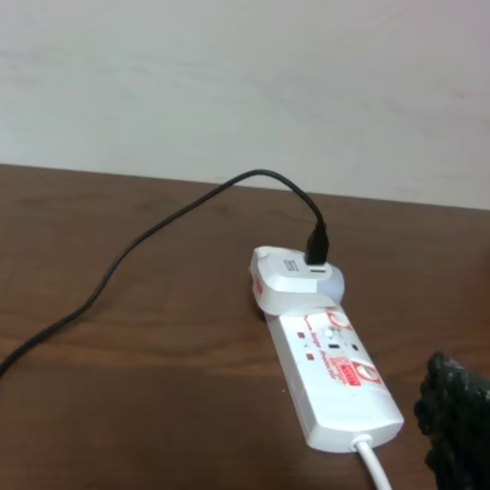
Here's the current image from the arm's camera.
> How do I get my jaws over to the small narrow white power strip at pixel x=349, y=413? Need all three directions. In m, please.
right 0.098, down 0.138, forward 0.133
